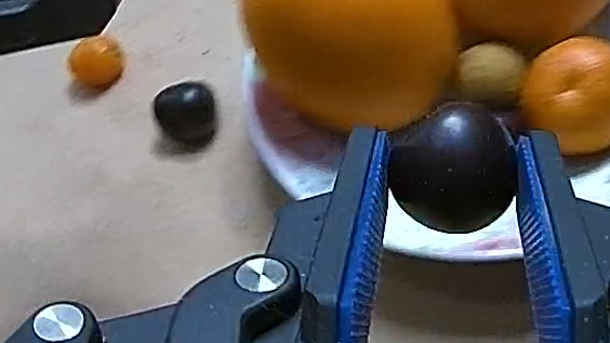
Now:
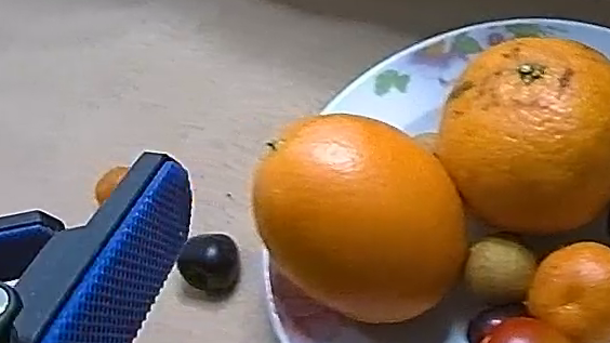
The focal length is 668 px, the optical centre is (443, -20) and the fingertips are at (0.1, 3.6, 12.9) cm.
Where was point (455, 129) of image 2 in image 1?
out of view
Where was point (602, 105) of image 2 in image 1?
out of view
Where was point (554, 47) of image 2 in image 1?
out of view
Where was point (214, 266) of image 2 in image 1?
[191, 110]
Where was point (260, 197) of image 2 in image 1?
out of view
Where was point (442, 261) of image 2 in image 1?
[433, 57]
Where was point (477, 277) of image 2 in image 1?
[470, 79]
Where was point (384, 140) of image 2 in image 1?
out of view
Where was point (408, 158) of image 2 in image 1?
out of view
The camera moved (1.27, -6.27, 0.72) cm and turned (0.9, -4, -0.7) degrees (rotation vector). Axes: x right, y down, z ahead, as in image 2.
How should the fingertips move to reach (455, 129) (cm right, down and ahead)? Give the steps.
Same point in image 1: out of view, so can't triangulate
Estimated depth ≈ 22.2 cm
Right of the camera = (x - centre x) * depth / focal length = (455 - 443) * 22.2 / 668 = 0.4 cm
Down from the camera = (y - centre y) * depth / focal length = (129 - (-20)) * 22.2 / 668 = 5.0 cm
Offset = (right, down, depth) - fingertips = (0.4, 5.0, 22.2) - (0.1, 3.6, 12.9) = (0.3, 1.4, 9.3) cm
Between the fingers? no
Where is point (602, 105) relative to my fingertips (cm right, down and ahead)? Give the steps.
Same point in image 1: out of view, so can't triangulate
Estimated depth ≈ 21.2 cm
Right of the camera ≈ 5.2 cm
Down from the camera ≈ 4.1 cm
Offset = (right, down, depth) - fingertips = (5.2, 4.1, 21.2) - (0.1, 3.6, 12.9) = (5.1, 0.5, 8.3) cm
Between the fingers? no
